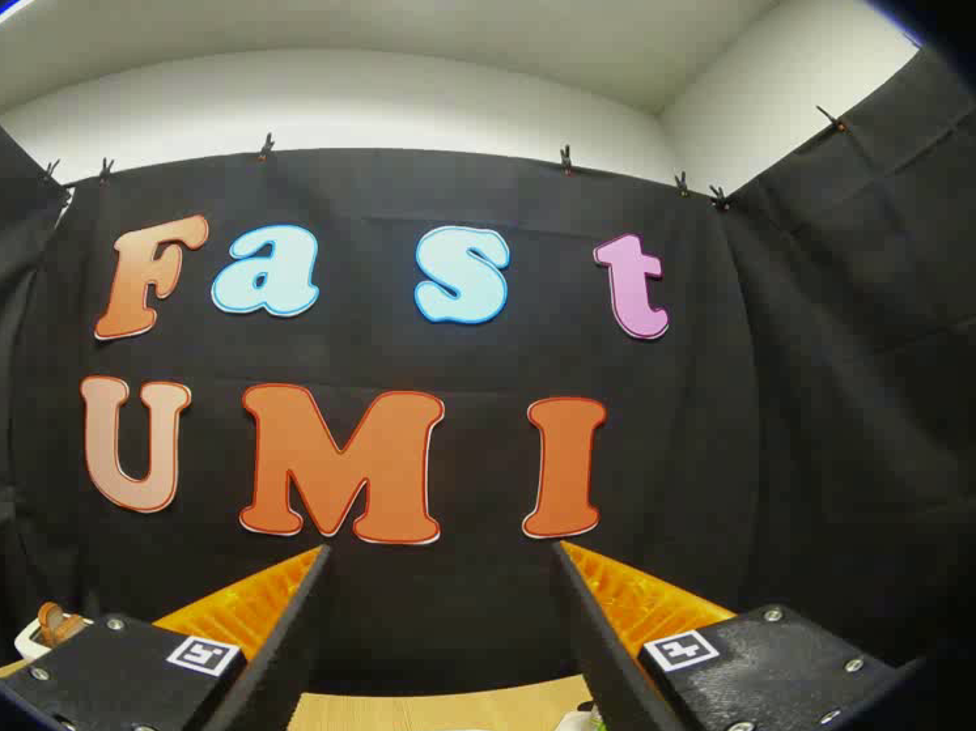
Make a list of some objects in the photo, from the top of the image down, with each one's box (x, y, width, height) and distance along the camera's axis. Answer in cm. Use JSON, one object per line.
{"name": "orange letter", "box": [94, 214, 114, 126], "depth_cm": 77.3}
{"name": "light blue letter", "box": [212, 225, 107, 93], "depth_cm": 78.5}
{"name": "light blue letter", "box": [413, 226, 96, 98], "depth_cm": 82.0}
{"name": "pink letter", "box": [594, 234, 75, 106], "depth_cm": 87.8}
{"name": "orange letter", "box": [81, 377, 110, 136], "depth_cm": 69.4}
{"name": "orange letter", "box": [239, 384, 205, 161], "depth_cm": 71.2}
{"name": "orange letter", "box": [522, 398, 84, 141], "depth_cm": 76.0}

